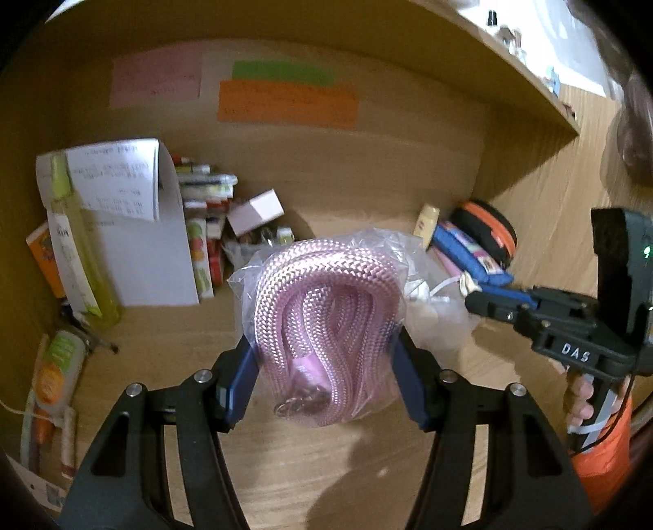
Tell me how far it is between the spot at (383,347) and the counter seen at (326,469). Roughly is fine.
Somewhere around 6 inches.
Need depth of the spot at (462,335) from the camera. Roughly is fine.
About 10 inches from the camera.
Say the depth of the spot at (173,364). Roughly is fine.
9 inches.
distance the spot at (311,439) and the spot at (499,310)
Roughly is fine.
About 7 inches apart.
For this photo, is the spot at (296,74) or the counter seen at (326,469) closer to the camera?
The counter seen at (326,469) is closer to the camera.
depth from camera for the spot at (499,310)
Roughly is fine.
It's 6 inches away.
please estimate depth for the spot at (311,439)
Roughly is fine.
It's about 7 inches away.
